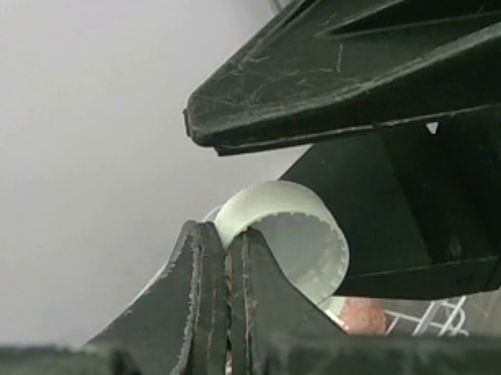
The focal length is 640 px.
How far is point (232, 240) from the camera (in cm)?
13.6
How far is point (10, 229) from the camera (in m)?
0.647
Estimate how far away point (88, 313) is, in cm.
71.3
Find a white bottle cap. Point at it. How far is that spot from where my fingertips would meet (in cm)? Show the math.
Where the fingertips would meet: at (227, 242), depth ≈ 14.9 cm
White bottle cap: at (299, 229), depth ≈ 14.4 cm
Forward = object depth - fingertip depth = 14.4 - 14.9 = -0.5 cm
Right of the fingertips ≈ 1.6 cm
Down from the fingertips ≈ -0.4 cm
Total distance = √(forward² + right² + down²) = √((-0.5)² + 1.6² + (-0.4)²) = 1.7 cm
